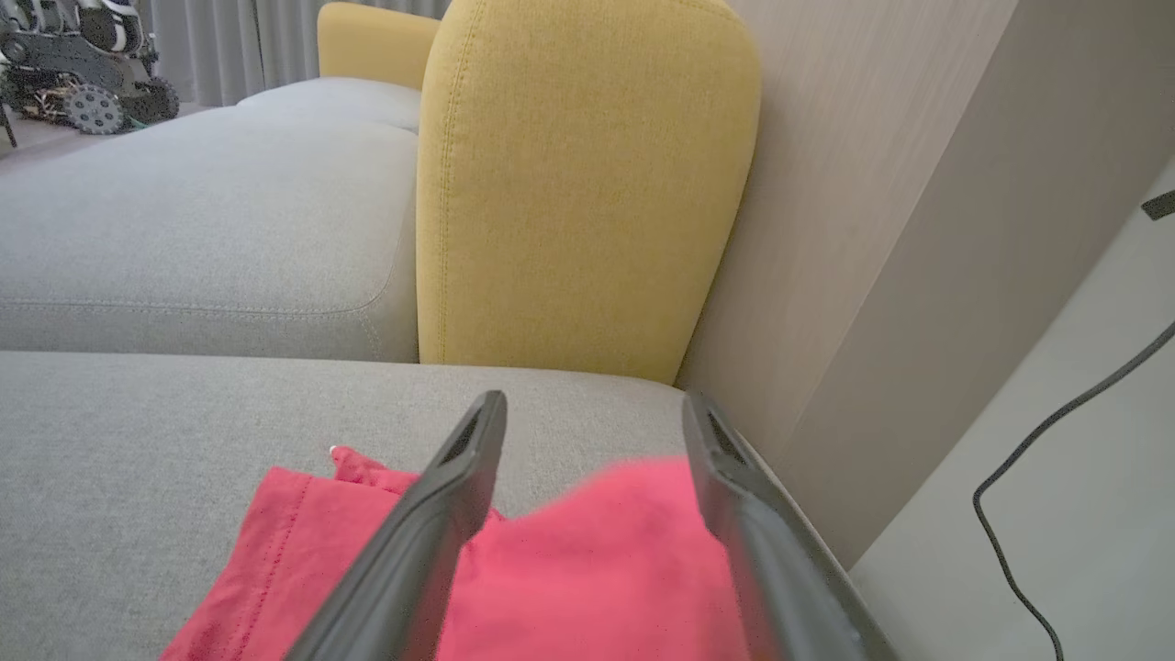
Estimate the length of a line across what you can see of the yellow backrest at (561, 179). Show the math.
Real size ≈ 29.4 cm
Endpoints: (419, 168), (740, 195)
Size in pixels = √((740 − 419)² + (195 − 168)²) = 322 px
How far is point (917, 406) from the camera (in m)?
0.428
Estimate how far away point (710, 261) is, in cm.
47.2
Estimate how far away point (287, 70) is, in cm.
271.3
